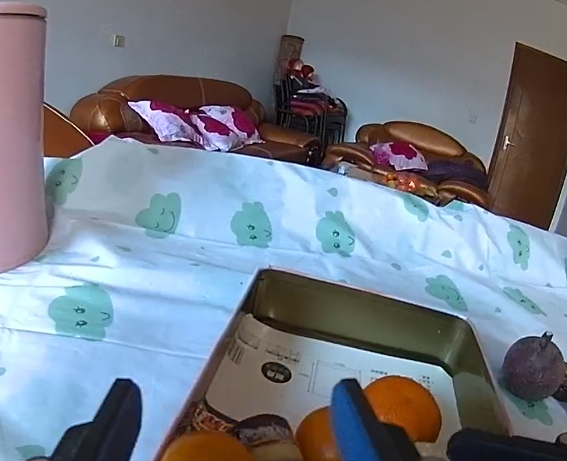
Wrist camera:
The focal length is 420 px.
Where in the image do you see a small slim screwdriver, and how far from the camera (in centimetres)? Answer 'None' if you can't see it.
None
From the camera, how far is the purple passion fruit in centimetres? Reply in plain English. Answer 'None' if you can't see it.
The distance from the camera to the purple passion fruit is 24.4 cm.
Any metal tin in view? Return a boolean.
true
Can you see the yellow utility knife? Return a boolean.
false
